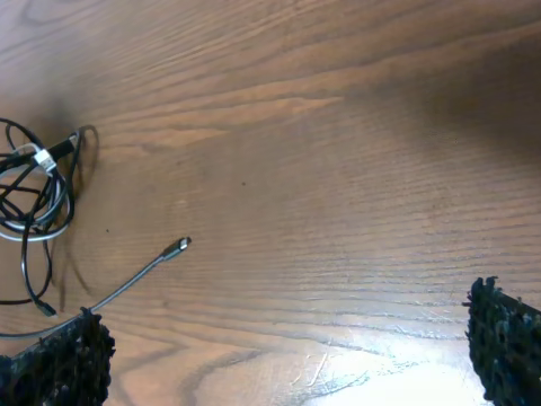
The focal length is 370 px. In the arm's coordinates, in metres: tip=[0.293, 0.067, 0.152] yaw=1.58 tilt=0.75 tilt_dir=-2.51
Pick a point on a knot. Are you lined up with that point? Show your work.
Knot: at (6, 193)
Going straight down, the gripper lands at: (396, 290)
Error right in the image ~ -0.383 m
Error up in the image ~ 0.088 m
Image right, in the arm's axes = (cos(yaw), sin(yaw)) = (cos(1.58), sin(1.58)) = (-0.009, 1.000)
Image up, in the arm's axes = (-sin(yaw), cos(yaw)) = (-1.000, -0.009)
Move = error right * image right + error up * image up = -0.383 * (-0.009, 1.000) + 0.088 * (-1.000, -0.009) = (-0.085, -0.384) m
Goal = tip + move = (0.293, 0.067) + (-0.085, -0.384) = (0.208, -0.317) m
Length of the move = sqrt((-0.085)**2 + (-0.384)**2) = 0.393 m
Lined up (within 0.02 m)? 0.393 >= 0.02, so no
